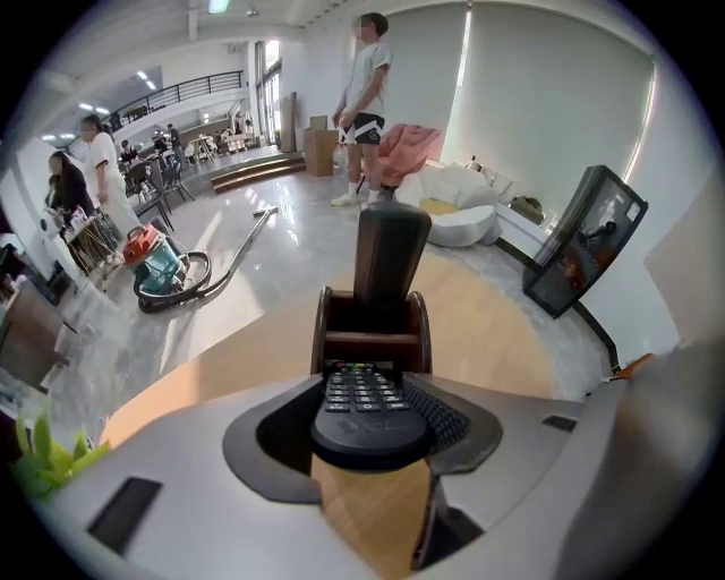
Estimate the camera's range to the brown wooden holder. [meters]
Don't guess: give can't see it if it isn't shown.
0.15 meters
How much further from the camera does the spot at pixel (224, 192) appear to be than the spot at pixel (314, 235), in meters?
0.75 meters
